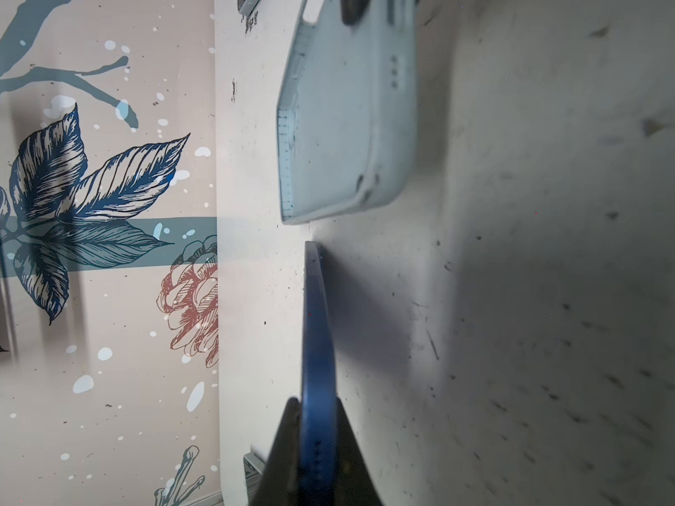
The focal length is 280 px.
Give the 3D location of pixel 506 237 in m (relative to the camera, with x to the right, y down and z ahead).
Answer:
(0.052, -0.005, 0.095)

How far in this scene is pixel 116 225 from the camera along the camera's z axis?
0.463 m

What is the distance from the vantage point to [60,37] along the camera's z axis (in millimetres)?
378

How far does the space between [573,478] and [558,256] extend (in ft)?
0.187

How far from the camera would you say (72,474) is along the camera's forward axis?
1.649 ft

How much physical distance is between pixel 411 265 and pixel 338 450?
7.5 cm

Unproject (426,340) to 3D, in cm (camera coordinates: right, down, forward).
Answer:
(3.6, 3.4, 12.2)

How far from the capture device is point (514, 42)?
88 millimetres

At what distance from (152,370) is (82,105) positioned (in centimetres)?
45.9

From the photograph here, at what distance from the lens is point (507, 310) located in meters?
0.096

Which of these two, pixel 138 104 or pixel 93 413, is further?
pixel 93 413

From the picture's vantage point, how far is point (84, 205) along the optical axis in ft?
1.425

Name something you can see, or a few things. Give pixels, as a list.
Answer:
- phone (314,328)
- case (348,122)

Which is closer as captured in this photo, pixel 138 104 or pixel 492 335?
pixel 492 335

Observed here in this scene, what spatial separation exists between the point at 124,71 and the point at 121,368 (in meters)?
0.495

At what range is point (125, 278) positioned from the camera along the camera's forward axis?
48.6cm

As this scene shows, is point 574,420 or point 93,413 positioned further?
point 93,413

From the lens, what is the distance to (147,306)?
514 mm
